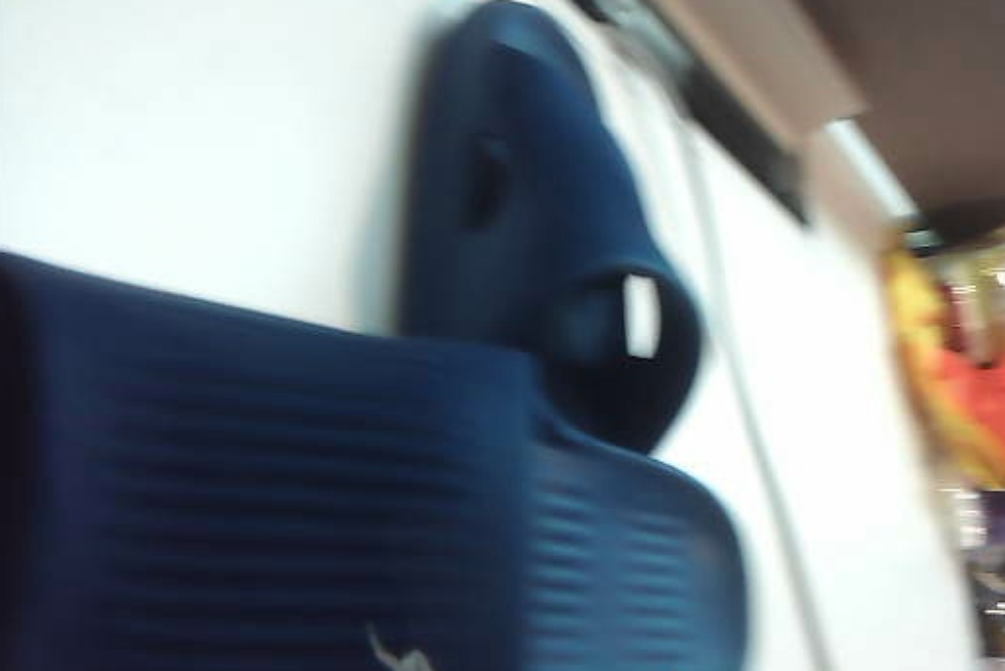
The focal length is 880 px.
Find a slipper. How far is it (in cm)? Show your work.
Pixel: (530, 239)
Edge pixels: (402, 304), (638, 194)
Apparent size = √((638 - 402)² + (304 - 194)²) = 260 px
Actual size ≈ 8.7 cm
Distance from the camera = focal length · actual size / apparent size = 880 · 8.7 / 260 = 29.4 cm
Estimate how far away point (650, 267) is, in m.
0.280
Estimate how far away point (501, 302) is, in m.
0.273
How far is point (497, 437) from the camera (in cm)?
18.7
